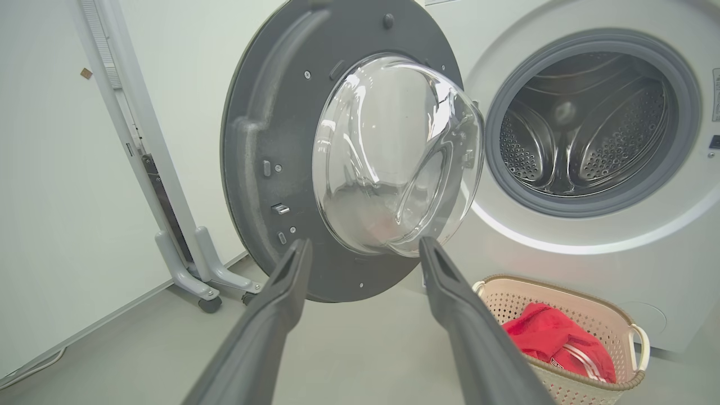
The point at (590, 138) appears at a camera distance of 20.2 in.
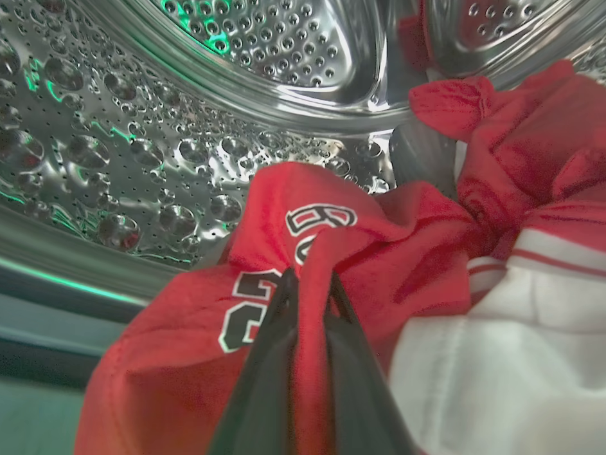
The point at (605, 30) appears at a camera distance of 10.2 in.
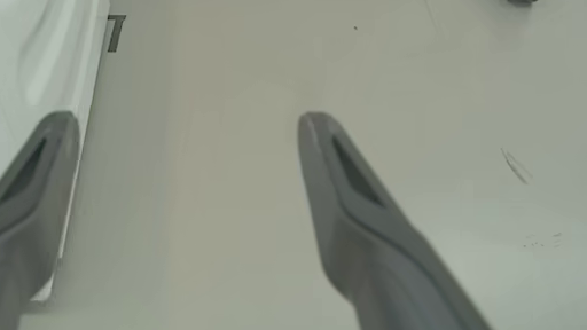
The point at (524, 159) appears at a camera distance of 27.7 in.
